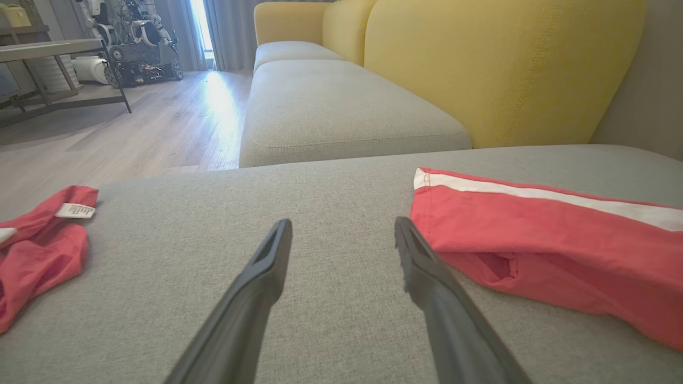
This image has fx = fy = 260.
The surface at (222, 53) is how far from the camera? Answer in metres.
approximately 3.10 m
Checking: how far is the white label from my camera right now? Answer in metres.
approximately 0.27 m
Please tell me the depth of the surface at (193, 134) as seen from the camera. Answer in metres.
approximately 1.46 m
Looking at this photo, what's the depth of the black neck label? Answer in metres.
I don't see any black neck label in this image.
